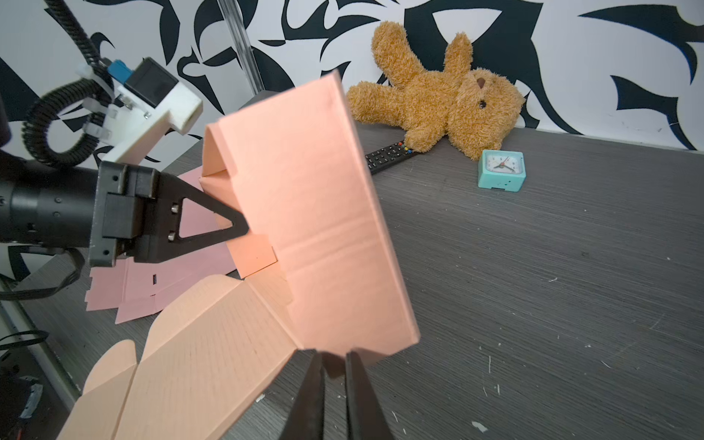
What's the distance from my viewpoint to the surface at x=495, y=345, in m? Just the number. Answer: 0.287
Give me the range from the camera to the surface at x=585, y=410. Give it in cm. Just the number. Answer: 24.8
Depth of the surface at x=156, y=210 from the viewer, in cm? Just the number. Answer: 18.4
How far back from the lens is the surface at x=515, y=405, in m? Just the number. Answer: 0.254
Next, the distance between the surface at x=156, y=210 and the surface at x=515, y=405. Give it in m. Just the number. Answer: 0.366
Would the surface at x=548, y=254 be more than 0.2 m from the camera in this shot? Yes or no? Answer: Yes.
